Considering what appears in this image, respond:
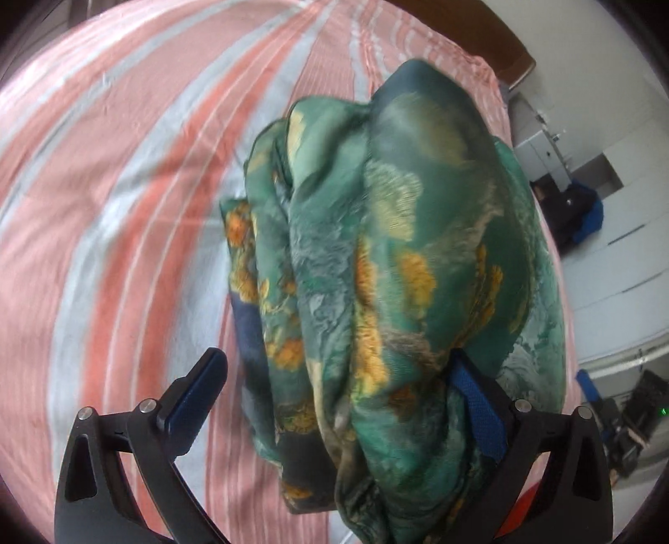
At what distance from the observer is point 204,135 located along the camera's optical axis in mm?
163

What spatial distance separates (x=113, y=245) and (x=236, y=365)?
10.3 cm

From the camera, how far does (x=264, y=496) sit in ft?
0.353

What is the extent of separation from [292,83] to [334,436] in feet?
1.099

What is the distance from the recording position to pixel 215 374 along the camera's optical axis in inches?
3.81

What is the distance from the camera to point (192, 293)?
0.130m

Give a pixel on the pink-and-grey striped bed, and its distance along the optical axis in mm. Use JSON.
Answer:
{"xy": [126, 176], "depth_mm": 124}

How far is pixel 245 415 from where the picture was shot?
123mm

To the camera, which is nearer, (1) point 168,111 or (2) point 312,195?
(2) point 312,195

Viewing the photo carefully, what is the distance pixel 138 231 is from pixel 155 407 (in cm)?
11.0

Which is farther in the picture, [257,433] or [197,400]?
[257,433]

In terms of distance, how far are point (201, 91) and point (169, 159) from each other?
100 millimetres

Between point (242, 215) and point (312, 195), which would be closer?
point (312, 195)

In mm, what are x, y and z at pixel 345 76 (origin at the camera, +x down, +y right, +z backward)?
(-326, 20, -324)

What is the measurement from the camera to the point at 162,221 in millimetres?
132

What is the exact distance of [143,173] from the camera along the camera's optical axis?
131mm

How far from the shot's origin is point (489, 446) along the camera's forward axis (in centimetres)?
6.1

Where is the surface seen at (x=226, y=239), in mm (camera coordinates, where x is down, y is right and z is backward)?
(-25, -65, -149)

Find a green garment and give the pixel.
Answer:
[375,267]
